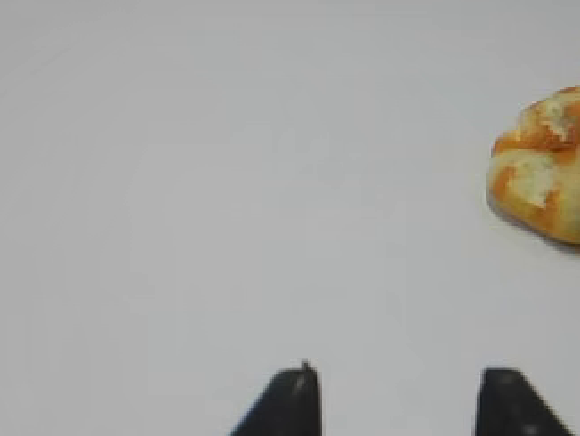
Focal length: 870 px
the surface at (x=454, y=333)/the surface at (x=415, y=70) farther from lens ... The surface at (x=415, y=70)
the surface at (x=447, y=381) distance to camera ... 370 mm
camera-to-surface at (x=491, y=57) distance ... 522 mm
